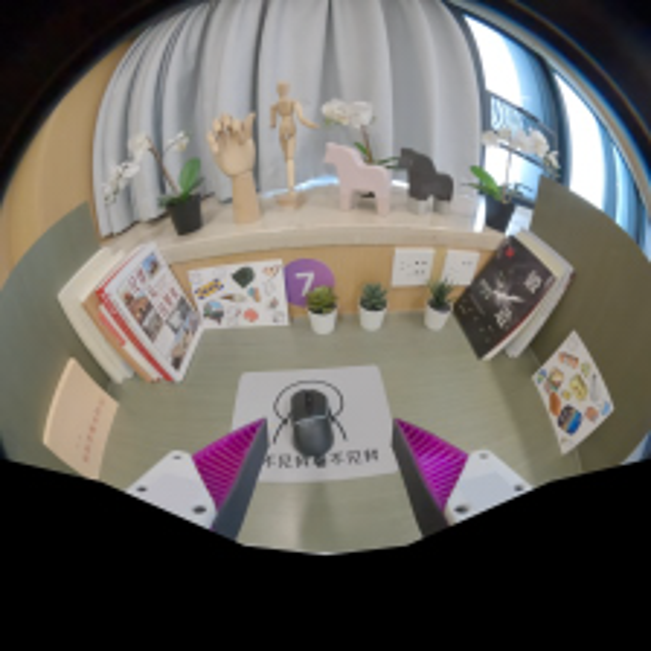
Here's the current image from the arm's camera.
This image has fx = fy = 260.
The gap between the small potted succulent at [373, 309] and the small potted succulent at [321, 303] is 4.8 cm.
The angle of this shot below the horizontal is 42 deg.
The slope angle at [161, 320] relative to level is 77 deg.
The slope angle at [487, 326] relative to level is 64 deg.
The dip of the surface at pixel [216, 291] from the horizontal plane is 81 deg.
